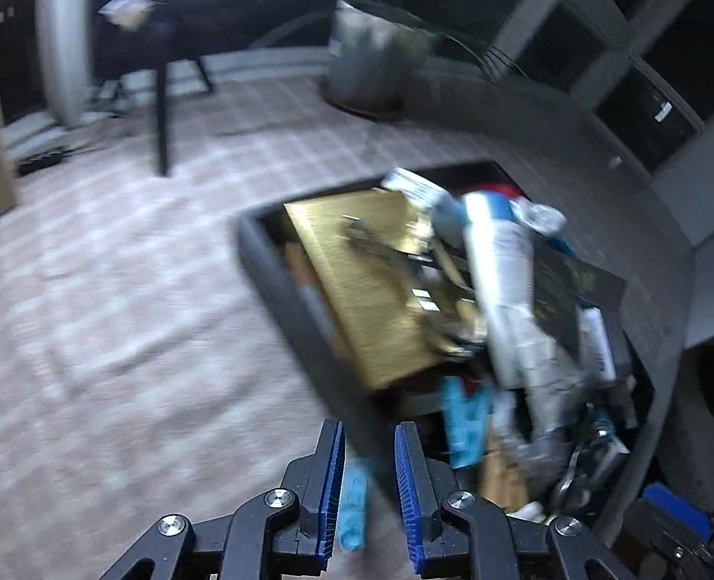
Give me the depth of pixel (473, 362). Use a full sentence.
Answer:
The estimated depth of pixel (473, 362) from the camera is 20.7 centimeters.
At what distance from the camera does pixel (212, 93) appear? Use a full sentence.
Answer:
Pixel (212, 93) lies at roughly 39.6 centimeters from the camera.
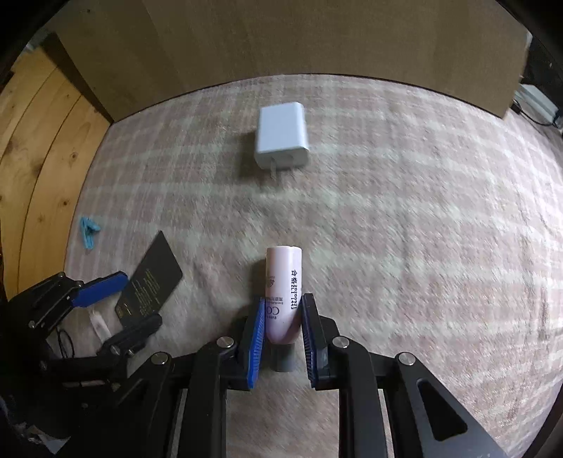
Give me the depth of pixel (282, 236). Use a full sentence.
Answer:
The estimated depth of pixel (282, 236) from the camera is 14.7 centimeters.
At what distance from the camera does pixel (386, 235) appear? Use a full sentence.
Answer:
Pixel (386, 235) lies at roughly 13.1 centimeters from the camera.
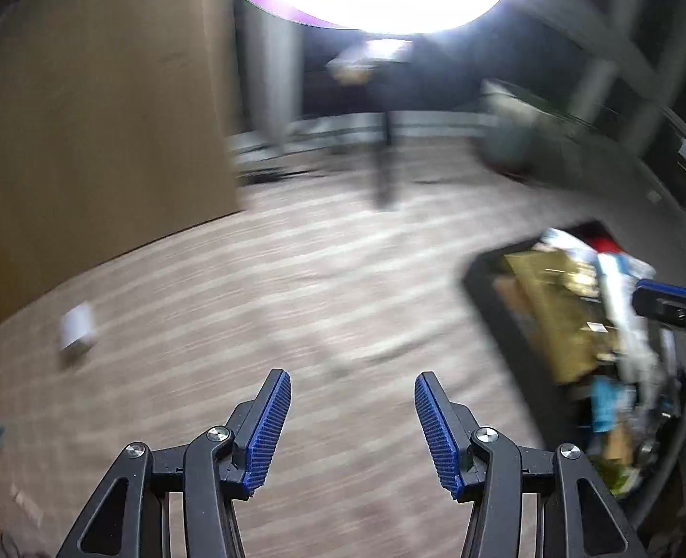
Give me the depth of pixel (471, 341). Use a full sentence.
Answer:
The estimated depth of pixel (471, 341) from the camera is 26.9 centimeters.
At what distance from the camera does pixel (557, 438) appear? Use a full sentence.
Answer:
Pixel (557, 438) lies at roughly 18.5 centimeters from the camera.
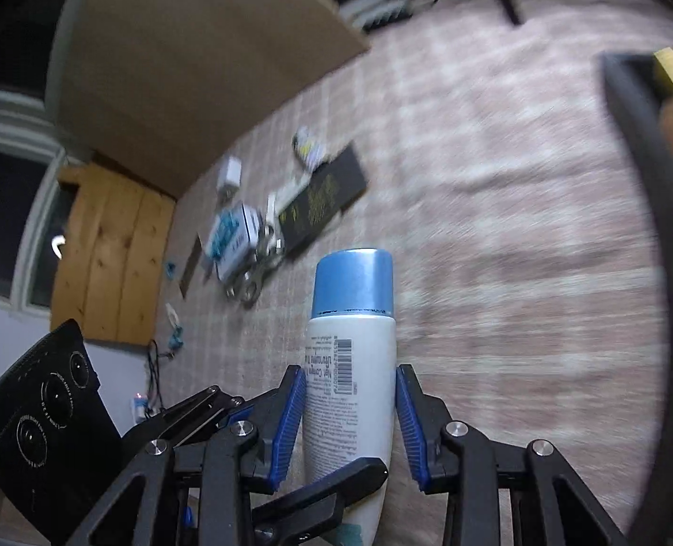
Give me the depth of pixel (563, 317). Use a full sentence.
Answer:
The estimated depth of pixel (563, 317) from the camera is 11.3 centimeters.
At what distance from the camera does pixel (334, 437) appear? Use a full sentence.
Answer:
Pixel (334, 437) lies at roughly 9.4 centimeters from the camera.
